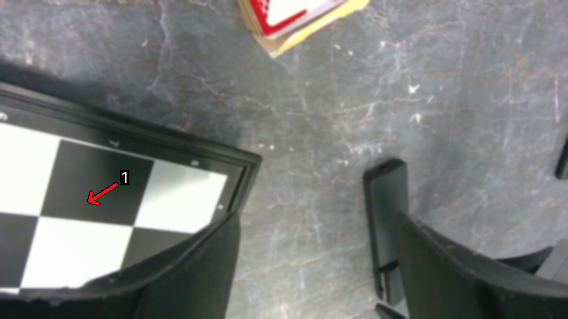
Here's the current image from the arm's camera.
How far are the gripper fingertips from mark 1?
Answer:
10.0 cm
